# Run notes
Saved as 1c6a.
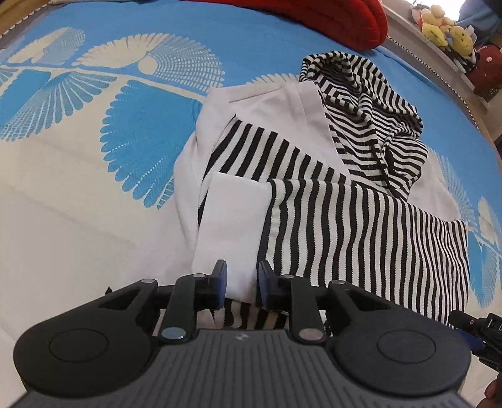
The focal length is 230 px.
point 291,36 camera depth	39.8 centimetres.
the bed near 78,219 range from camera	16.2 centimetres.
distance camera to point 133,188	18.6 centimetres.
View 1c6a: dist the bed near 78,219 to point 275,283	16.7 centimetres.
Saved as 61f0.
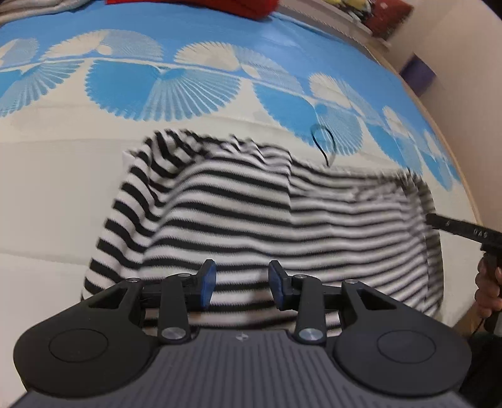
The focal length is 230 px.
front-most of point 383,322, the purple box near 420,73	Point 383,322.
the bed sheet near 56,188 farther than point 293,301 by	8.2 centimetres.
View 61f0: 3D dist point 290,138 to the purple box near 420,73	140.1 centimetres.
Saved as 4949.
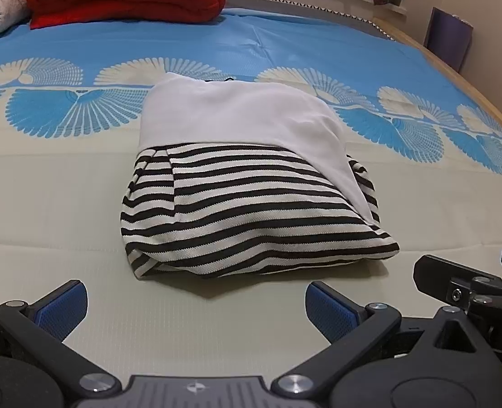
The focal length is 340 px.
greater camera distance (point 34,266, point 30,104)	Point 30,104.
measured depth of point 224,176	31.8 centimetres.
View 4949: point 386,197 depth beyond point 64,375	41.2 centimetres.
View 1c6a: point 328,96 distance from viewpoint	30.7 centimetres.
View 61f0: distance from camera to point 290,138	33.4 centimetres.
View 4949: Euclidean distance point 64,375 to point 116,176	36.5 centimetres.
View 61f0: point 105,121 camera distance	23.5 centimetres.
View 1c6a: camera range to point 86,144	19.3 centimetres.
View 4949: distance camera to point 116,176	39.1 centimetres.
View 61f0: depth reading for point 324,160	34.1 centimetres.
